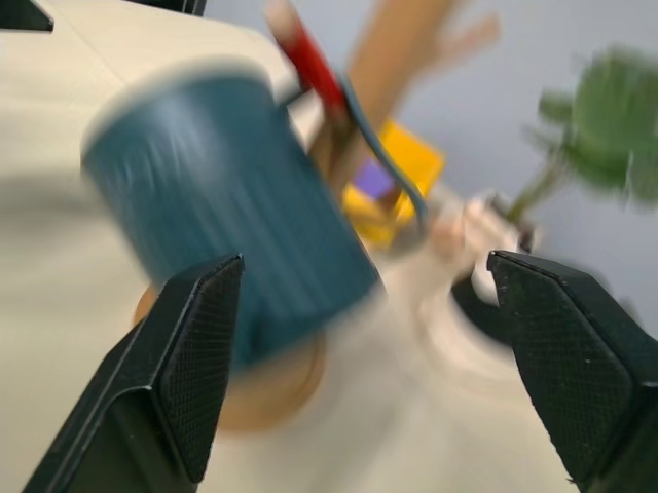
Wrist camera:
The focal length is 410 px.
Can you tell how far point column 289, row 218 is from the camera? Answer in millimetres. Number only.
135
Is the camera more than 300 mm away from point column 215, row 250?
no
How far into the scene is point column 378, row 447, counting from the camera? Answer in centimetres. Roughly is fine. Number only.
24
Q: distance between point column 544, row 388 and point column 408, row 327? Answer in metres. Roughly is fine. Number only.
0.27
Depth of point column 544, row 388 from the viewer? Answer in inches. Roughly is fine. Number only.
3
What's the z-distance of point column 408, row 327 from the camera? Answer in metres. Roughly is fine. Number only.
0.34
